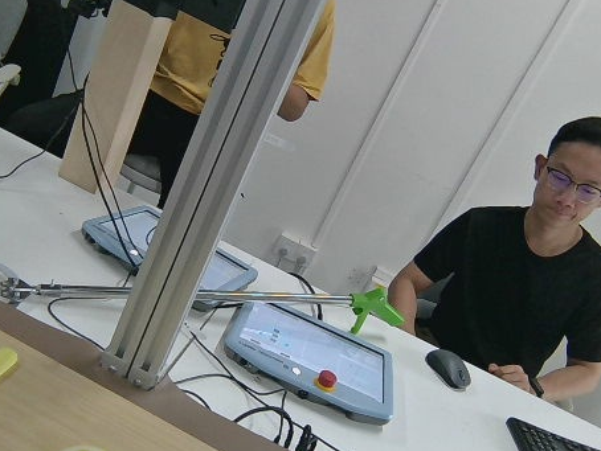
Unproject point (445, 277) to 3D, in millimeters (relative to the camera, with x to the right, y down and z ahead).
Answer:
(379, 136, 1610)

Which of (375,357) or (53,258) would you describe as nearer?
(53,258)

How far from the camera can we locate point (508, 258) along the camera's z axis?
59.56 inches

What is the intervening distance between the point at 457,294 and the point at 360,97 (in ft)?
3.69

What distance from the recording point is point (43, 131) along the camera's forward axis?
4.844 feet

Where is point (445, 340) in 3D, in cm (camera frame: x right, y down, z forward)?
(38.7, 30.8, 163.9)

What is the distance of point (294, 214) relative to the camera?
263.3cm

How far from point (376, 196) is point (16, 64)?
1547mm

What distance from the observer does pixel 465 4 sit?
2304 millimetres

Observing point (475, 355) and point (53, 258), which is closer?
point (53, 258)

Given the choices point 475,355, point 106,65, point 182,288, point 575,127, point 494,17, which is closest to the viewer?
point 182,288

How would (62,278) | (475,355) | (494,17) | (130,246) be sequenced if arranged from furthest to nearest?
(494,17), (475,355), (130,246), (62,278)

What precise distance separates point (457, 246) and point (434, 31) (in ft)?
3.64

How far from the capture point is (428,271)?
1622mm

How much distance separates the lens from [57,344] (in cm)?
66.7

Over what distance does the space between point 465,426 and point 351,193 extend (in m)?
1.54

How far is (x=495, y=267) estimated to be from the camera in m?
1.52

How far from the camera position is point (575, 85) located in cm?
232.1

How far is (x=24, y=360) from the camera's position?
61.0 centimetres

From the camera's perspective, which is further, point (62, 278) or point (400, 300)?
point (400, 300)

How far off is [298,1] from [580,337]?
1.30m

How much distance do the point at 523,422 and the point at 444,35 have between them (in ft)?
5.26

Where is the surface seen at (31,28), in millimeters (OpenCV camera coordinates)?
(-1057, -774, 2396)
